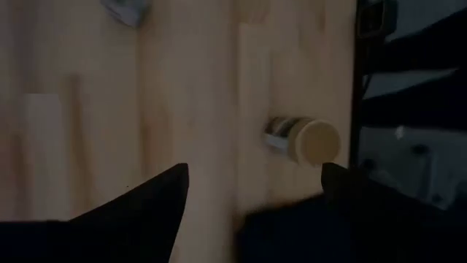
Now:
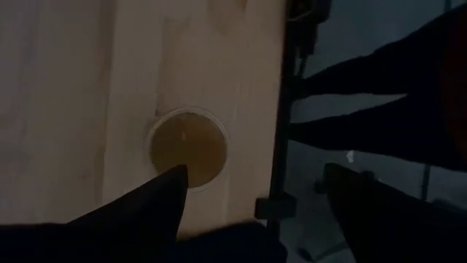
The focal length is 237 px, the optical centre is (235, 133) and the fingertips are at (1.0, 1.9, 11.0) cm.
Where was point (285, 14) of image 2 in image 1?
[355, 32]
